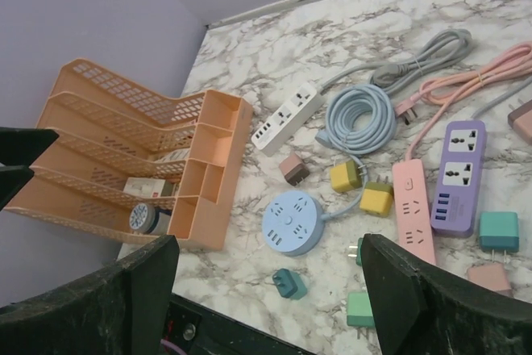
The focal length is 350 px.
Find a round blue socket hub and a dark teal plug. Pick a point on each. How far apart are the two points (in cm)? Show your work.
Round blue socket hub: pixel (292, 218), depth ~ 58.4 cm
Dark teal plug: pixel (287, 280), depth ~ 53.0 cm
Difference in the image plane ~ 9.1 cm
Depth difference = 58.4 - 53.0 = 5.4 cm
Distance = sqrt(difference in the image plane**2 + depth difference**2) = sqrt(9.1**2 + 5.4**2) = 10.6 cm
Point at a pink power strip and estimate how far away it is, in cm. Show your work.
Position in the image: (415, 234)
Edge pixels: (397, 215), (428, 211)
Apparent span = sqrt((428 - 397)**2 + (215 - 211)**2) = 31 px
Physical span ~ 4.1 cm
Depth = focal length * physical span / apparent span = 350 * 4.1 / 31 = 46.3 cm
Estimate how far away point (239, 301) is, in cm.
62.0
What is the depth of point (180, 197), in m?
0.663
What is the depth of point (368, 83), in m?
0.562
